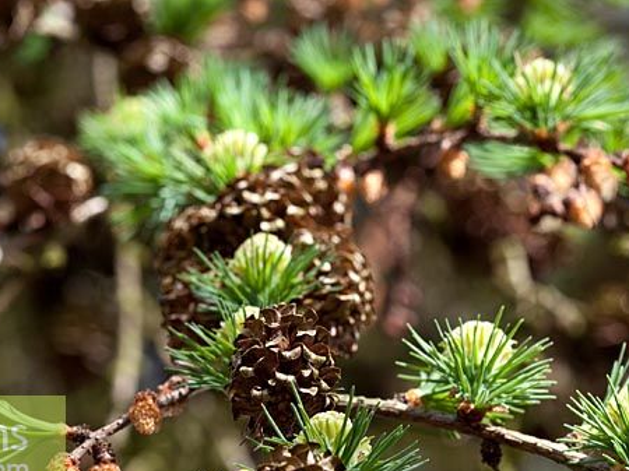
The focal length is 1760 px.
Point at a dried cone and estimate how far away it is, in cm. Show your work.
Position in the image: (284, 218)
Edge pixels: (164, 238), (362, 255)
Size in pixels = sqrt((362 - 164)^2 + (255 - 238)^2) = 199 px
True size ≈ 3.2 cm
Distance from the camera = focal length * true size / size in pixels = 1760 * 3.2 / 199 = 28.3 cm
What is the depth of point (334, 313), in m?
0.27
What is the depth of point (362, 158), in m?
0.31
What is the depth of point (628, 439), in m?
0.25
